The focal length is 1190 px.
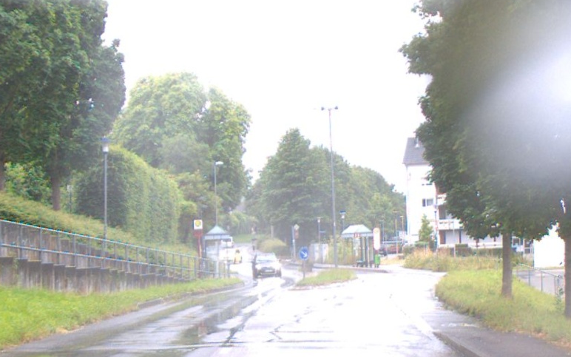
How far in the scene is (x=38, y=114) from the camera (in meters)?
38.0

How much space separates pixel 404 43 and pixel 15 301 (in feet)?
32.6

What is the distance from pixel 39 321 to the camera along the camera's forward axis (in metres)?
22.2

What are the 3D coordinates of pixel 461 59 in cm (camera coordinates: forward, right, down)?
(2515, 369, -238)

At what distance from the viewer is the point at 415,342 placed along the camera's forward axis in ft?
63.1

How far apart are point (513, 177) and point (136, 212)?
106 ft

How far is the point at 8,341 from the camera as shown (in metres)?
18.9

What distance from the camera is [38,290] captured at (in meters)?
27.7

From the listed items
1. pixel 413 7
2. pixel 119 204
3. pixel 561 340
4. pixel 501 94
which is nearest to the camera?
pixel 561 340

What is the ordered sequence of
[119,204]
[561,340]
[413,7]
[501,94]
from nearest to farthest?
[561,340]
[501,94]
[413,7]
[119,204]

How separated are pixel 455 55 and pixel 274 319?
22.1ft

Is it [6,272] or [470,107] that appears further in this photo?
[6,272]

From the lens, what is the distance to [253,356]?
1652 cm

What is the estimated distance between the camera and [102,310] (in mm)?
27752

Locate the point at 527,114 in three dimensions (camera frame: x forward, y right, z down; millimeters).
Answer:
(24196, 4926, -1237)

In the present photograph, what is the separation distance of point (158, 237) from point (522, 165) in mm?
42986

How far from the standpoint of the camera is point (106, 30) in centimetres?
4922

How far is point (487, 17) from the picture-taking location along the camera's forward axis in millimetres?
23957

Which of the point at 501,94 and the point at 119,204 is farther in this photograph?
the point at 119,204

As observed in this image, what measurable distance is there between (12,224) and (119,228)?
1436cm

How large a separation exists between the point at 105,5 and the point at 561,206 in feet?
89.1

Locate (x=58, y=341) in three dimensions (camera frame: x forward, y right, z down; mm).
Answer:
(19961, -3781, 2596)
